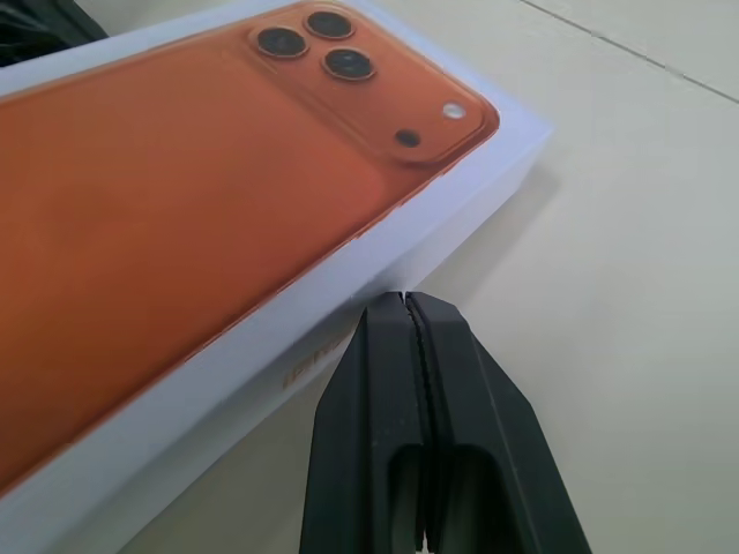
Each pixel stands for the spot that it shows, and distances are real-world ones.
Tell me the distance between pixel (x=462, y=111) and pixel (x=237, y=316). Roughly is fine.
Answer: About 79 millimeters.
Estimate the distance from the camera to pixel (x=462, y=111). Roughly is fine.
Answer: 118 millimeters from the camera.
distance from camera to pixel (x=237, y=316)? Roughly is fine.
Answer: About 80 millimeters from the camera.
Measure how far pixel (x=397, y=189) and pixel (x=371, y=188) are from each other. Roughly is fine.
Answer: Around 6 millimeters.
What's the z-distance of pixel (x=397, y=189) from the camera? Roughly is fine.
Answer: I'd say 102 millimeters.
Let me check the distance from pixel (x=195, y=306) to pixel (x=363, y=248). Roughly is fine.
Answer: Around 33 millimeters.
